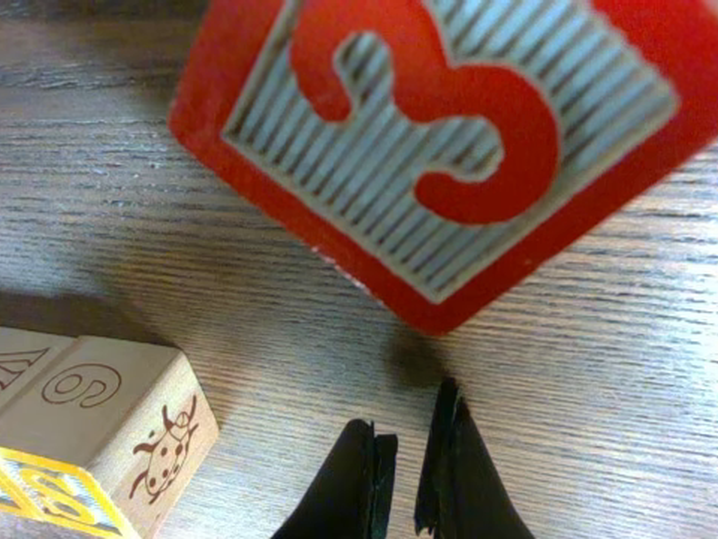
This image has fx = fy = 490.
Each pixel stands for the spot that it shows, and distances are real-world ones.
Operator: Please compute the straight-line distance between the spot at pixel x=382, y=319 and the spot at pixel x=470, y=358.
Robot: 1.7 centimetres.
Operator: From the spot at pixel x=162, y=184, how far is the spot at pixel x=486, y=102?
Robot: 6.8 centimetres.
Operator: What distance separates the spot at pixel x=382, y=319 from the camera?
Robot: 8.6 centimetres.
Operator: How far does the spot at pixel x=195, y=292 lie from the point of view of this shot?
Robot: 9.8 centimetres.
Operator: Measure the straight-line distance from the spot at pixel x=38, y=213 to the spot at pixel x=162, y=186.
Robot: 3.3 centimetres.
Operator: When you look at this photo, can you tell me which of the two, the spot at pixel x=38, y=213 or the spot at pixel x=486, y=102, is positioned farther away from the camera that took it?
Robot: The spot at pixel x=38, y=213.
